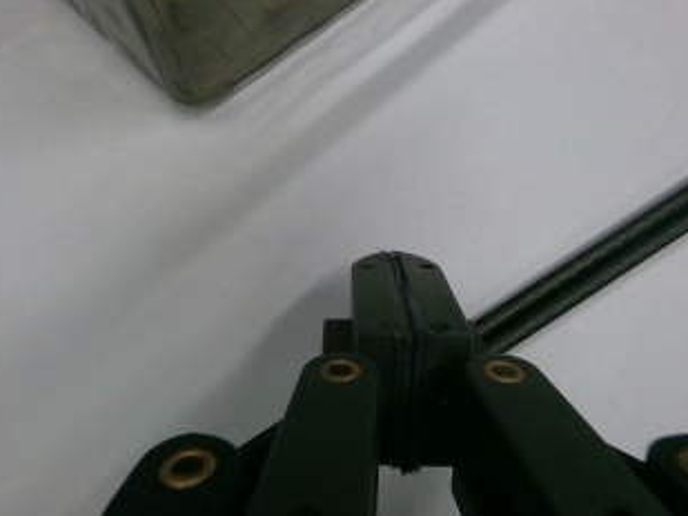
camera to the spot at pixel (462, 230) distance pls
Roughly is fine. 13 centimetres.
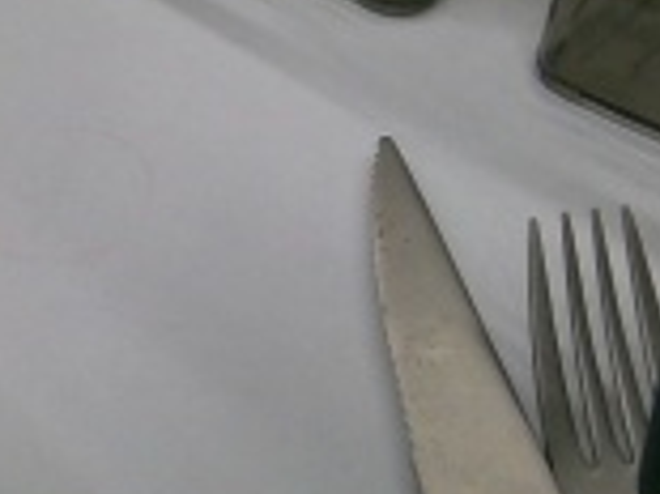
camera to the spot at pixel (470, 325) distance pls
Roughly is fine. 17 centimetres.
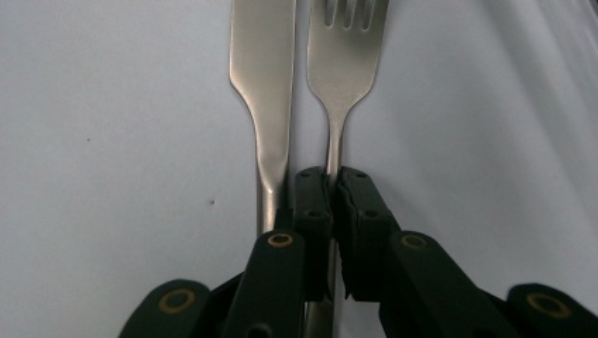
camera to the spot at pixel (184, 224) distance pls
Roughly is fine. 11 centimetres.
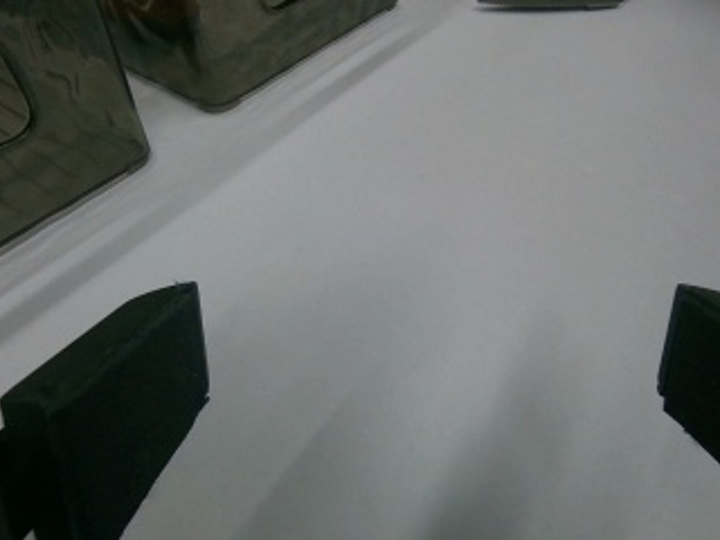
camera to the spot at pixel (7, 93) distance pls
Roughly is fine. 21 centimetres.
